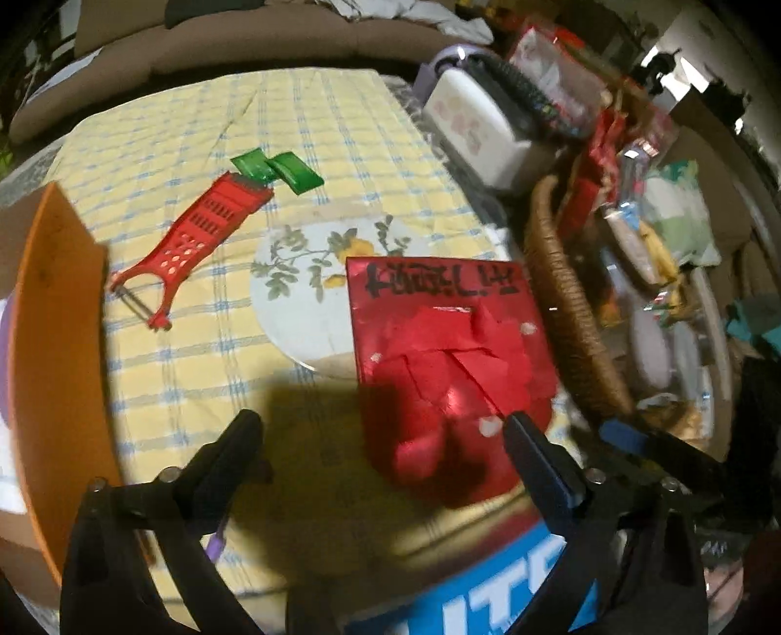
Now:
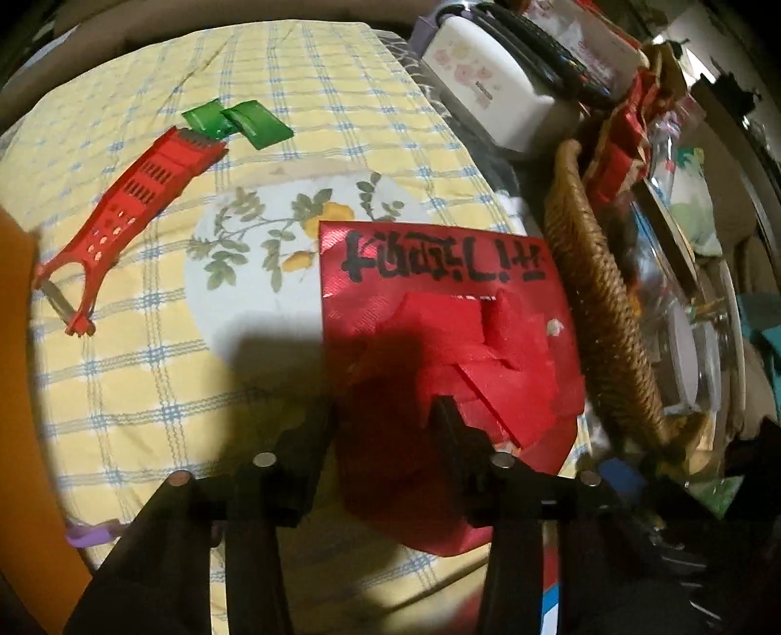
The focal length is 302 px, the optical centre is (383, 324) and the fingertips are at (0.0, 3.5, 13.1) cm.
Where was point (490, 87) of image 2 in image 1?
[479, 136]
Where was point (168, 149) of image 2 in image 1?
[224, 189]
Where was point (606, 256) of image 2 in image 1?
[563, 271]
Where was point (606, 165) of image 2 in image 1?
[576, 195]
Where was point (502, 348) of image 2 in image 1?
[486, 344]
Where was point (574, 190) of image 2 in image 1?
[542, 221]
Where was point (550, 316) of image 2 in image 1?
[523, 320]
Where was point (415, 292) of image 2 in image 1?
[418, 304]
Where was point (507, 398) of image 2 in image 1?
[492, 381]
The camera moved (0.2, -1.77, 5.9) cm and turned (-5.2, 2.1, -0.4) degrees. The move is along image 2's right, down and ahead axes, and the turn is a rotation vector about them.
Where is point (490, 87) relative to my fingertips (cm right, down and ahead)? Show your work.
In image 1: (479, 136)
Lens distortion: too large to triangulate
Estimated depth ≈ 18.4 cm
Right of the camera ≈ 9.1 cm
Down from the camera ≈ -20.1 cm
From the fingertips = (right, down, depth) - fingertips = (9.1, -20.1, 18.4) - (0.0, 3.5, 13.1) = (9.1, -23.6, 5.3) cm
Between the fingers? no
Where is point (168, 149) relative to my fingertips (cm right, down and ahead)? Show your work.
In image 1: (224, 189)
Lens distortion: too large to triangulate
Estimated depth ≈ 13.3 cm
Right of the camera ≈ -14.0 cm
Down from the camera ≈ -11.4 cm
From the fingertips = (right, down, depth) - fingertips = (-14.0, -11.4, 13.3) - (0.0, 3.5, 13.1) = (-14.0, -14.9, 0.2) cm
Between the fingers? no
